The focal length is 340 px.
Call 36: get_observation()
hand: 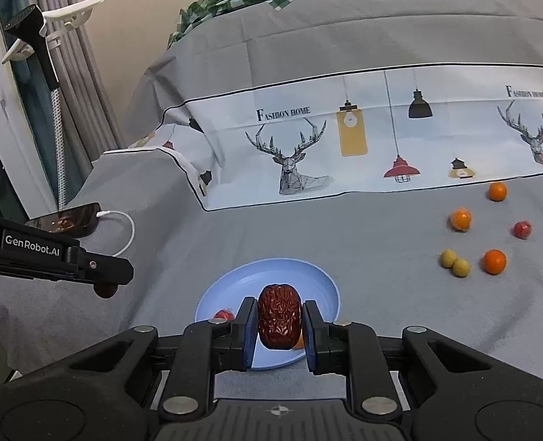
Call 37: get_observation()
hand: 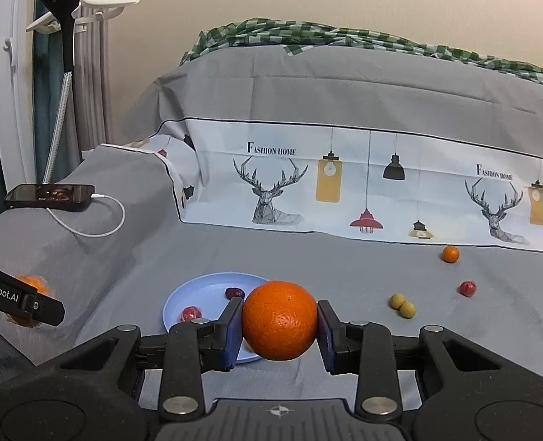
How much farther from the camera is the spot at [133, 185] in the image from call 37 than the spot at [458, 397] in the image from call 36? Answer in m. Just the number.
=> 0.568
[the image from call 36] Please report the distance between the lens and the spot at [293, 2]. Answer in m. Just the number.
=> 0.697
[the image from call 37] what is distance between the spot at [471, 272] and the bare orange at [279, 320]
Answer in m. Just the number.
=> 0.644
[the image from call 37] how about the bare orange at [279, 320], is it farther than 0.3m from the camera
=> no
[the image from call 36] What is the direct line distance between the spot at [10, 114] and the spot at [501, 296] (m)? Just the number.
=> 1.404
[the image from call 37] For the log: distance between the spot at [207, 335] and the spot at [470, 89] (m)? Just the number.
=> 0.933
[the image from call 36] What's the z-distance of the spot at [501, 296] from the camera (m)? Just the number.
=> 0.371
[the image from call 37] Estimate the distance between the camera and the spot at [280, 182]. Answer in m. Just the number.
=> 0.865
